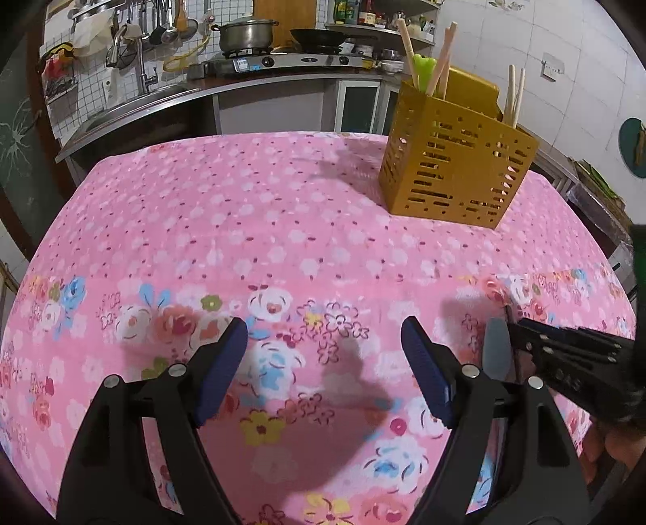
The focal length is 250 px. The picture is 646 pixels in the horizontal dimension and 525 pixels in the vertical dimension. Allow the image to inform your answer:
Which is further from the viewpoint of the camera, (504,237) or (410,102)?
(504,237)

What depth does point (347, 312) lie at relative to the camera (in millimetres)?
173

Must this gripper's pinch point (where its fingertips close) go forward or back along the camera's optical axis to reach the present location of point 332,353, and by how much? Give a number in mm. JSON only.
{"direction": "forward", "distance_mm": 22}

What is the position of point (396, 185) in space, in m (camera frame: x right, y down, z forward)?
(0.074, -0.072, 0.236)

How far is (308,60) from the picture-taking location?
0.85m

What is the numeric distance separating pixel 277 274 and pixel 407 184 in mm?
148

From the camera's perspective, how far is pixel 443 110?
16.5cm

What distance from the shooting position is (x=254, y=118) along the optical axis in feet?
2.99

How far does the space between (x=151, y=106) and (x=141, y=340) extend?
828 millimetres

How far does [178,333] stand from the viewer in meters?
0.15

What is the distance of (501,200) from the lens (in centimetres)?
23.2

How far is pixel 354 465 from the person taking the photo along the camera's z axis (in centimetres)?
10.6

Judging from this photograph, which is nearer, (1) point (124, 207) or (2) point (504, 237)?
(1) point (124, 207)

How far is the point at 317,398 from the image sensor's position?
133 millimetres

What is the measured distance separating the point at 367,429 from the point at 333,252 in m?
0.14

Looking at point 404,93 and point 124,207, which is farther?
point 124,207

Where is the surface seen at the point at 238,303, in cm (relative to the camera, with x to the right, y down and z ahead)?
(-6.0, 3.3, 16.8)

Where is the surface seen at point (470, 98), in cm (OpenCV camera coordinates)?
(17.2, -18.5, 20.8)

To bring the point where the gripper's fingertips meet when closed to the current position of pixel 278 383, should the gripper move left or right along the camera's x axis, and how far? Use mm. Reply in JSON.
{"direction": "left", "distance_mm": 27}

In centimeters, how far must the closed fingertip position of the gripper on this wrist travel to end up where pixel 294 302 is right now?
4.7

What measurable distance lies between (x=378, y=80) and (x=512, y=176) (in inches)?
48.81

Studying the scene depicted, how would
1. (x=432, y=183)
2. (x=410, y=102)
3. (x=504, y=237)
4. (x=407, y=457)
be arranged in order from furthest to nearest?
(x=504, y=237) → (x=432, y=183) → (x=410, y=102) → (x=407, y=457)

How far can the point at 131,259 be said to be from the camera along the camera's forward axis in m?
0.18

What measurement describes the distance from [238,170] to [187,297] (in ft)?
0.58

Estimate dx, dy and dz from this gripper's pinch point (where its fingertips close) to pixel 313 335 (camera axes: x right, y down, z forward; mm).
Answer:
(-6, 17, 29)

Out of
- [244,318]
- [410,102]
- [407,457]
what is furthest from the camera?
[410,102]

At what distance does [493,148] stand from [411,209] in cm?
11.2
